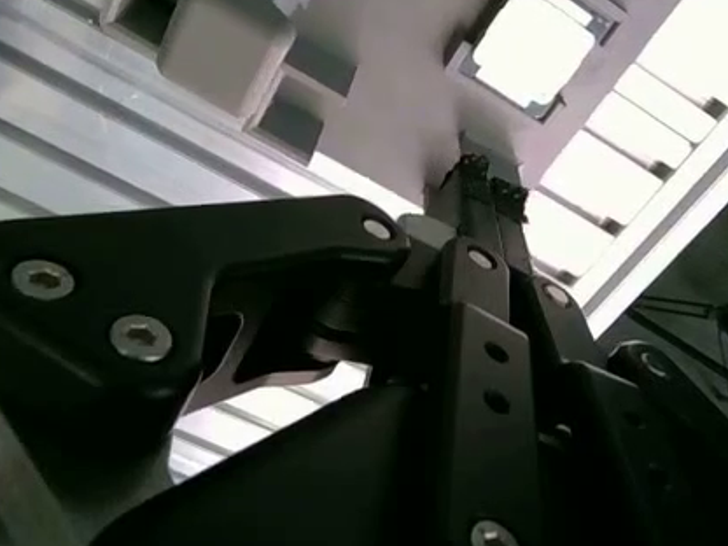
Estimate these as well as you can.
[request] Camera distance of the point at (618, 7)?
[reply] about 289 millimetres
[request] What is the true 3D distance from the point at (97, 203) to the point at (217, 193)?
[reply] about 68 millimetres
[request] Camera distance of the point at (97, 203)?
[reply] about 389 millimetres
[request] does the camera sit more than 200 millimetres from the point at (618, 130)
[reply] yes
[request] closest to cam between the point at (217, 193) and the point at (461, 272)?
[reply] the point at (461, 272)
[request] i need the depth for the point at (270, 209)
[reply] about 107 millimetres
